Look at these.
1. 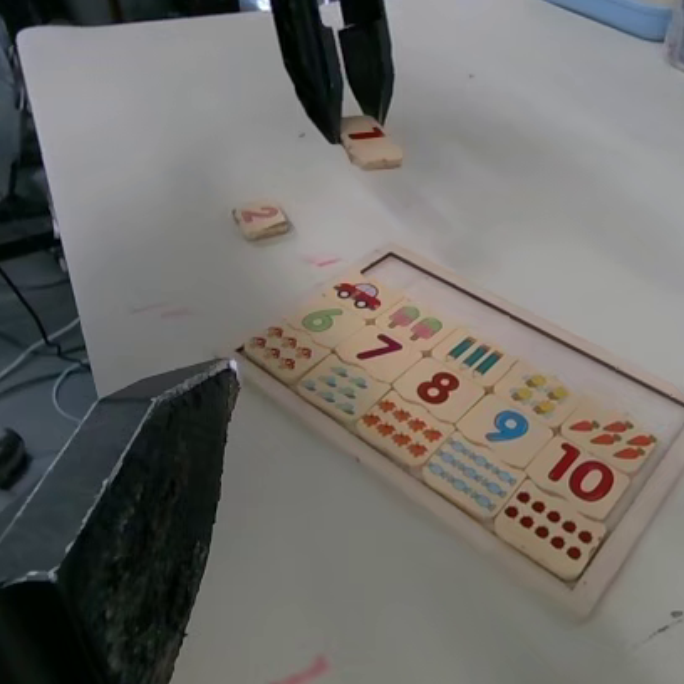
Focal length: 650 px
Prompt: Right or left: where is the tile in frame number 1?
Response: right

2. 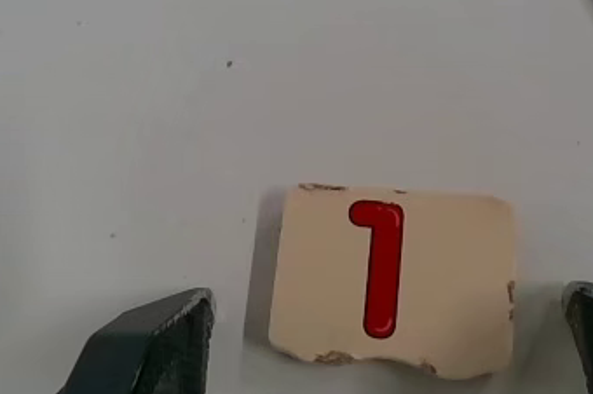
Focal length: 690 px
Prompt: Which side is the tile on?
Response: right

